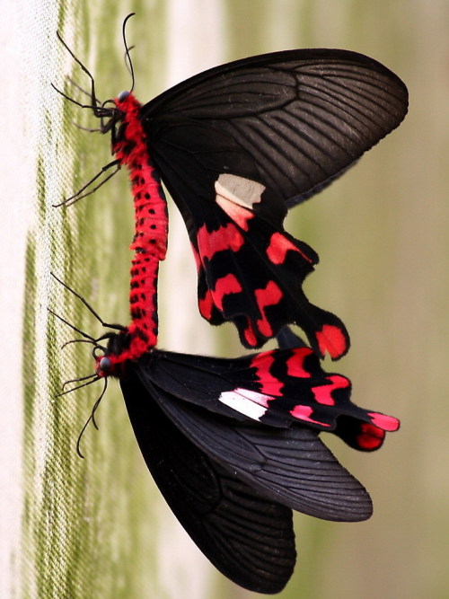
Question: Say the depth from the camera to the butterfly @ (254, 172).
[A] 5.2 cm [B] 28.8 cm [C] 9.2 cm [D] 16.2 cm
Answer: [B]

